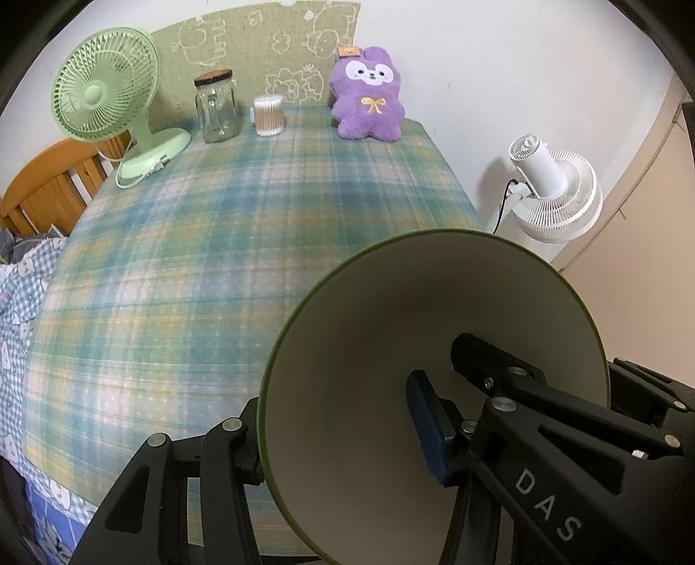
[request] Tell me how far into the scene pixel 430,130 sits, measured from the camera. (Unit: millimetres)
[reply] 547 millimetres
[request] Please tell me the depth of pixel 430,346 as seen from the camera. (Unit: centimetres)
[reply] 12 centimetres
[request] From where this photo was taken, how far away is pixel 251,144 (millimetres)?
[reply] 392 millimetres
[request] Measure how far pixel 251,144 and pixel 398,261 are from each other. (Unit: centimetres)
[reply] 45 centimetres
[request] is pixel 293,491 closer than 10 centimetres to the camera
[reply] yes
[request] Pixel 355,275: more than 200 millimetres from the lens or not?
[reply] no
